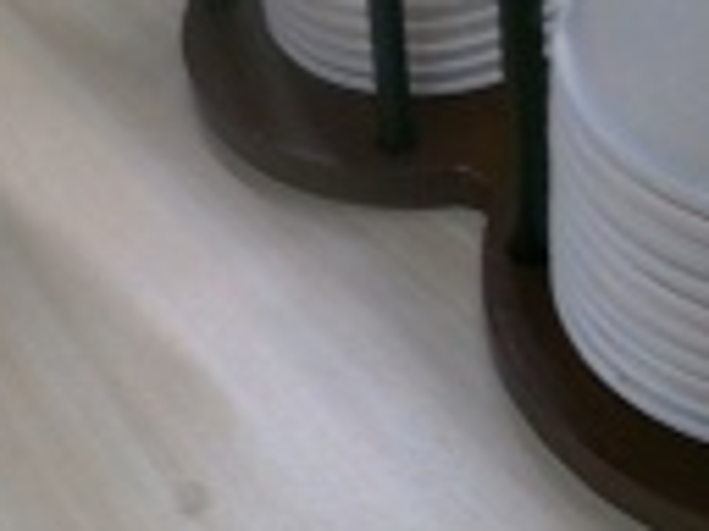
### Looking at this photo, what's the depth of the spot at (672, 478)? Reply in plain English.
In camera coordinates, the spot at (672, 478) has a depth of 7.3 inches.

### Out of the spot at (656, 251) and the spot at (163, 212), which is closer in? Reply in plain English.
In the depth comparison of the spot at (656, 251) and the spot at (163, 212), the closer one is the spot at (656, 251).

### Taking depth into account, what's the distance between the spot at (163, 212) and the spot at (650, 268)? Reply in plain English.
The segment joining the spot at (163, 212) and the spot at (650, 268) has a length of 4.5 inches.

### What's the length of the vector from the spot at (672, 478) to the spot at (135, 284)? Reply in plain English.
Between the spot at (672, 478) and the spot at (135, 284), the distance is 4.2 inches.

